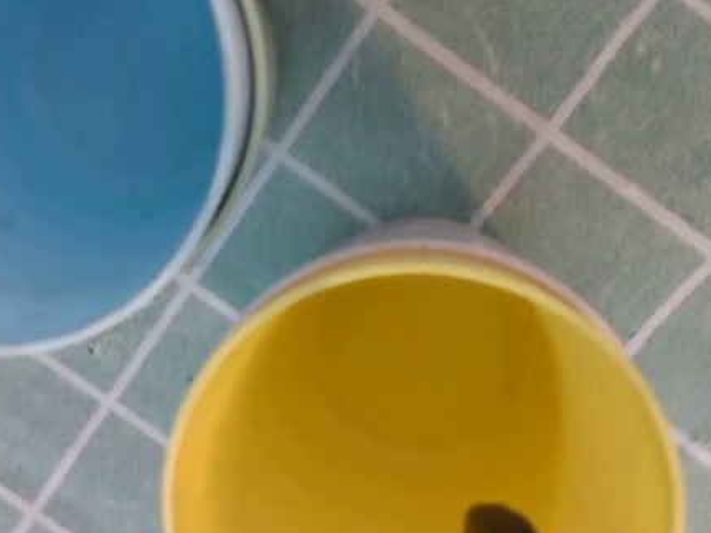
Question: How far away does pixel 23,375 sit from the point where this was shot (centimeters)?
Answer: approx. 25.9 centimetres

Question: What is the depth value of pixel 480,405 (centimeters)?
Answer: approx. 25.2 centimetres

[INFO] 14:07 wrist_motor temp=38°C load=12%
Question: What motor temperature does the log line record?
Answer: The log line records a motor temperature of 38°C.

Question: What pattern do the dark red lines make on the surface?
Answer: The lines are pale, forming a grid.

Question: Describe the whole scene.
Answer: Two round, open containers, one yellow inside and one blue inside, stand on a green surface crossed by pale grid lines. The yellow one is in the lower middle and the blue one is at the upper left, and both are cut off by the edge of the photo. A small dark shape shows at the bottom edge, in front of the yellow one.

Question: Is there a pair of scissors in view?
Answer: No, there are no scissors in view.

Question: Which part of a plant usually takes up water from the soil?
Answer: The roots usually take up water from the soil.

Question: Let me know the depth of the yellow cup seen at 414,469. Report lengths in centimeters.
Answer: approx. 25.0 centimetres

